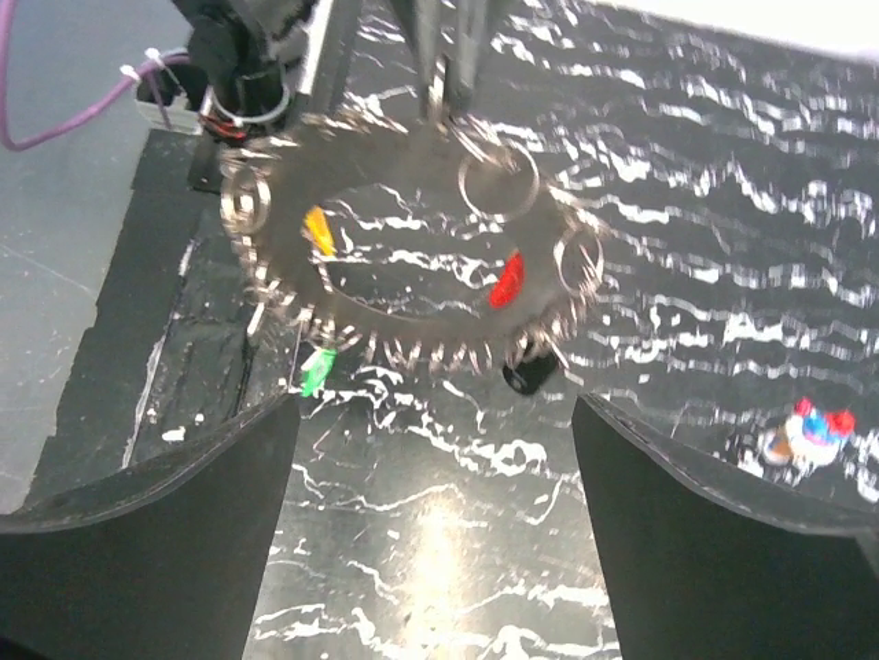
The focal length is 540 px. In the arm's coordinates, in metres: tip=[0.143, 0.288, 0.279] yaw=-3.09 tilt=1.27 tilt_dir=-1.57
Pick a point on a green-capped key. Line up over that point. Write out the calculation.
Green-capped key: pixel (317, 371)
Where the gripper would land: (373, 504)
Offset right in the picture ~ -0.047 m
Offset up in the picture ~ 0.095 m
Picture right, in the arm's axes = (cos(yaw), sin(yaw)) = (cos(-3.09), sin(-3.09)) = (-0.999, -0.052)
Picture up, in the arm's axes = (-sin(yaw), cos(yaw)) = (0.052, -0.999)
Move = offset right * picture right + offset up * picture up = -0.047 * (-0.999, -0.052) + 0.095 * (0.052, -0.999) = (0.052, -0.092) m
Goal = tip + move = (0.143, 0.288) + (0.052, -0.092) = (0.195, 0.196) m
Length of the move = sqrt(0.052**2 + (-0.092)**2) = 0.106 m
Lined up before moving (within 0.02 m)? 0.106 >= 0.02, so no
